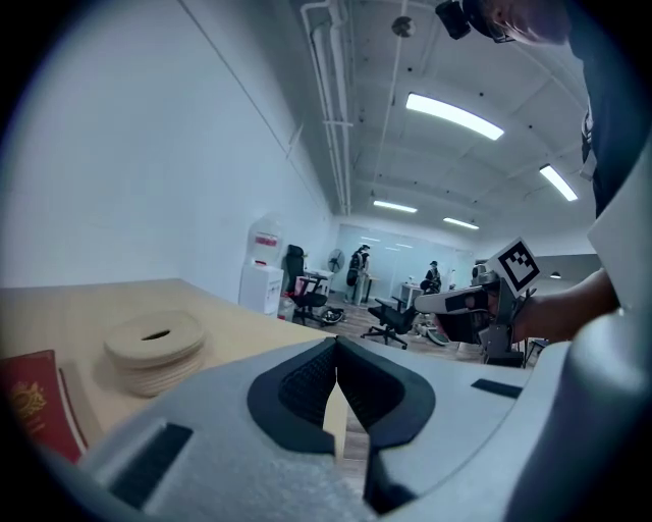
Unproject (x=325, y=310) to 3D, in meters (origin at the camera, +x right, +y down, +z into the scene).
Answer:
(-0.088, 0.887, 2.709)

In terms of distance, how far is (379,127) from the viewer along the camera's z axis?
7.883 feet

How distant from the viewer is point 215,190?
839 mm

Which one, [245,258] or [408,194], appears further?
[408,194]

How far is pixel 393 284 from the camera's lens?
15.558ft

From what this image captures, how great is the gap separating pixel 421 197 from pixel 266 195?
4747 millimetres

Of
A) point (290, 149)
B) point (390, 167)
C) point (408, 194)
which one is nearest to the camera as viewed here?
point (290, 149)

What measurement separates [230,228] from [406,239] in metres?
4.919

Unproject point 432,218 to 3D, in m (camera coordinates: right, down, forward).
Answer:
(3.437, -1.447, 4.537)

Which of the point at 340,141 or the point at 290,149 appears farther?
the point at 340,141

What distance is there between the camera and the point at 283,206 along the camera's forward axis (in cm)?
183.4

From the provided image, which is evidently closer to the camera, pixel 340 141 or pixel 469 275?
pixel 340 141

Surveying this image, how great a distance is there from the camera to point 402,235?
4.728 m

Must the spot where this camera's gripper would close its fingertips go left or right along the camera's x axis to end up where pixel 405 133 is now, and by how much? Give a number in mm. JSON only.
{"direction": "right", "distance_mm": 1477}

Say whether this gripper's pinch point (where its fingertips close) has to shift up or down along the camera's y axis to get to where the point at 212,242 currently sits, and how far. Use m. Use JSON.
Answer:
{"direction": "up", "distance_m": 0.190}

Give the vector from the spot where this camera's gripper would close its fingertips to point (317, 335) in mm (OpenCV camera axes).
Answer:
(-56, 221, 424)

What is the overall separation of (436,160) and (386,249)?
2898 mm

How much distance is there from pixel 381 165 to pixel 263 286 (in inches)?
162.44

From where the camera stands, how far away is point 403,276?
4.675 meters

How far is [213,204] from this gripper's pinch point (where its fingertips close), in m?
1.176

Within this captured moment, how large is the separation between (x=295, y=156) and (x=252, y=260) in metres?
1.480

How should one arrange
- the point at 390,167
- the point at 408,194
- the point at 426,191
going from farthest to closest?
the point at 408,194
the point at 426,191
the point at 390,167

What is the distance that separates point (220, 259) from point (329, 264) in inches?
160.11

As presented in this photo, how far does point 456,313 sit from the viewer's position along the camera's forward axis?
0.568 ft

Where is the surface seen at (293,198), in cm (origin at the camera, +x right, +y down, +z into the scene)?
(-51.9, -90.3, 206.9)

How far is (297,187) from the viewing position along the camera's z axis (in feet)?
6.853

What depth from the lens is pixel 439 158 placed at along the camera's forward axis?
2668 mm
